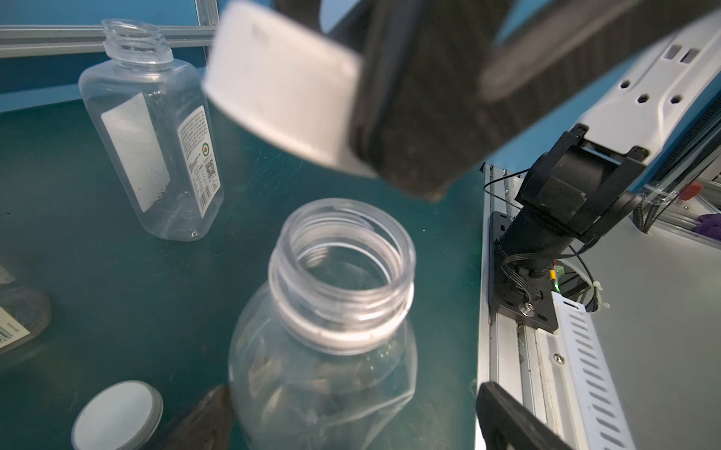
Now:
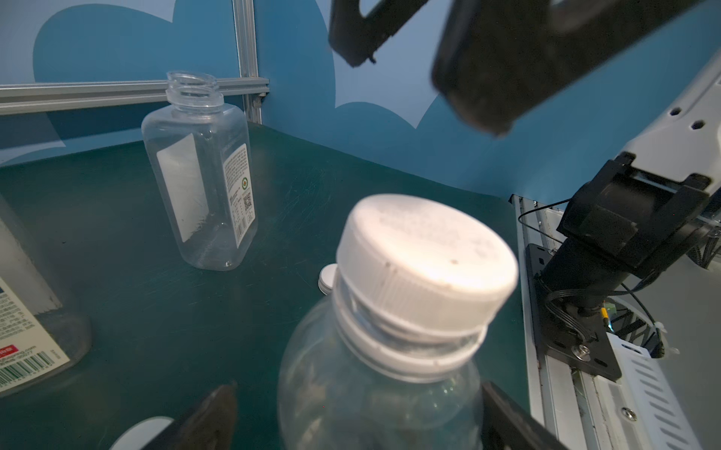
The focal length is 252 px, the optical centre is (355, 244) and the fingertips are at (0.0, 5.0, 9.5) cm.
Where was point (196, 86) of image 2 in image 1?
[139, 39]
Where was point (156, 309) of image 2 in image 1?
[120, 281]
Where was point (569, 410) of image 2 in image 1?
[511, 358]
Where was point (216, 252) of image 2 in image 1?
[180, 222]
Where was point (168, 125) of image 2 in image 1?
[109, 83]
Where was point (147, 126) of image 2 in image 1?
[85, 84]
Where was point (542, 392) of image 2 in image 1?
[490, 344]
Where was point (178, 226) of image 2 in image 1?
[135, 195]
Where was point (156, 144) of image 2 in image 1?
[99, 105]
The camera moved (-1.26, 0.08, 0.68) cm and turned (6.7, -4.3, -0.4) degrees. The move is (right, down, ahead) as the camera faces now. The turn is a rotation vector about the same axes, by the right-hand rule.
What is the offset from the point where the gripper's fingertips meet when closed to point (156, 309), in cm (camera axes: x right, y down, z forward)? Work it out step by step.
Same point in image 1: (120, 281)
Lens distortion: small
Without the rotation = (120, 281) rotated by (-6.7, 4.3, 0.4) degrees = (148, 307)
Disparity in x = 148 - 156 = -8 px, too small to triangulate
Depth by eye ~ 21.5 cm
Right of the camera ~ -17.0 cm
Down from the camera ~ 5.1 cm
Offset = (right, down, depth) - fingertips = (-17.0, 5.1, 21.5) - (0.0, 5.0, 9.5) = (-17.0, 0.1, 12.0) cm
If I closed now, would that point be between the fingertips? no
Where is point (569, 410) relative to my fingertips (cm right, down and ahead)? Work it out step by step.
Same point in image 1: (511, 358)
Lens distortion: small, but non-square pixels can throw off triangulation
Depth by eye ~ 20.6 cm
Right of the camera ~ 17.6 cm
Down from the camera ~ 12.7 cm
Offset = (right, down, depth) - fingertips = (17.6, 12.7, 20.6) - (0.0, 5.0, 9.5) = (17.6, 7.7, 11.1) cm
If I closed now, would that point be between the fingertips? no
